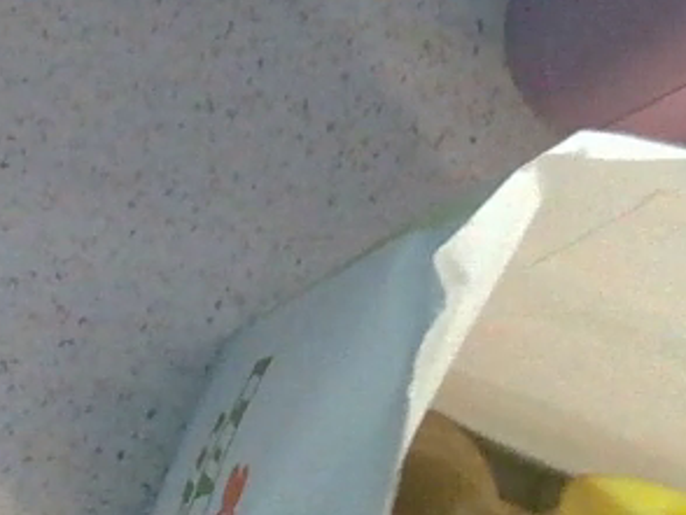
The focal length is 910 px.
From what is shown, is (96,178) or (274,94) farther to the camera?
(274,94)

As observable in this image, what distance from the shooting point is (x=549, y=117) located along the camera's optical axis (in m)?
0.397

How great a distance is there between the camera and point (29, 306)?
33.7 centimetres

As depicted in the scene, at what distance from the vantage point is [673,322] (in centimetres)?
17.9

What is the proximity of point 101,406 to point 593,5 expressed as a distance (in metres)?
0.233

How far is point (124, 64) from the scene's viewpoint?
0.361m

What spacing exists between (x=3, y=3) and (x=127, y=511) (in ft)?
0.683

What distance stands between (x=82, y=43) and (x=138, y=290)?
0.344ft

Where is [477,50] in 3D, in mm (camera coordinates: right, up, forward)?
(57, 90, 402)

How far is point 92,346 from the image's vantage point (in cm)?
34.2

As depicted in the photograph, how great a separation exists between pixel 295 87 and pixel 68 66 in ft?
0.309

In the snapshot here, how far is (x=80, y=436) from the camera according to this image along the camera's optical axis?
33.6 centimetres

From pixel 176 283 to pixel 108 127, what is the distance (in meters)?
0.069

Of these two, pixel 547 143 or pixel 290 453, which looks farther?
pixel 547 143

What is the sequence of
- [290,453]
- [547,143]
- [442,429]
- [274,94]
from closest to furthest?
1. [290,453]
2. [442,429]
3. [274,94]
4. [547,143]

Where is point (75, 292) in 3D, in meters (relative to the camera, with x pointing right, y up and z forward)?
(-0.103, -0.014, 0.343)

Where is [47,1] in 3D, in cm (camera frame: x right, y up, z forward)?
(-12.2, 10.6, 35.7)

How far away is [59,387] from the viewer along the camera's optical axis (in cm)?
33.6

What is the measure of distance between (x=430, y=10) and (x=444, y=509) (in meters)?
0.207

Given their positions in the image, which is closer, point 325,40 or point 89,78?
point 89,78

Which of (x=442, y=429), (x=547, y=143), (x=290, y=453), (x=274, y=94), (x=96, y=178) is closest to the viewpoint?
(x=290, y=453)

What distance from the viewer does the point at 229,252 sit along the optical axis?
1.183ft

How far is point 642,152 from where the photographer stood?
0.111 metres
